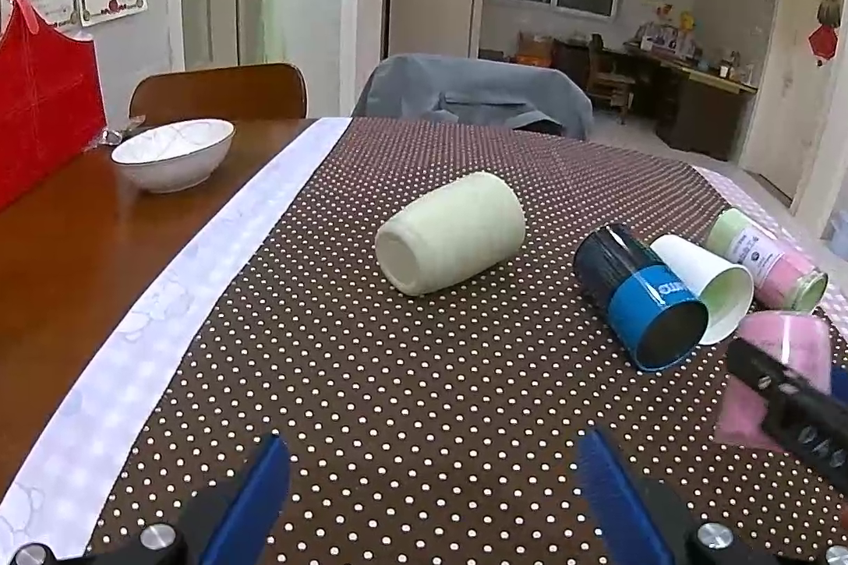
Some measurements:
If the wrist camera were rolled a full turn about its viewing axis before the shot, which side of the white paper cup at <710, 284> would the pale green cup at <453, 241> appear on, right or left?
Left

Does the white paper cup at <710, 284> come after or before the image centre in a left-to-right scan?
After

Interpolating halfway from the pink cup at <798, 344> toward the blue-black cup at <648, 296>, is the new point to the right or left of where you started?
Left

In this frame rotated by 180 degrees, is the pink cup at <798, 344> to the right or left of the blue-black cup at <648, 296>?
Left

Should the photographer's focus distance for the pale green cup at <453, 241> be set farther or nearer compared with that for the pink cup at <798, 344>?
Farther

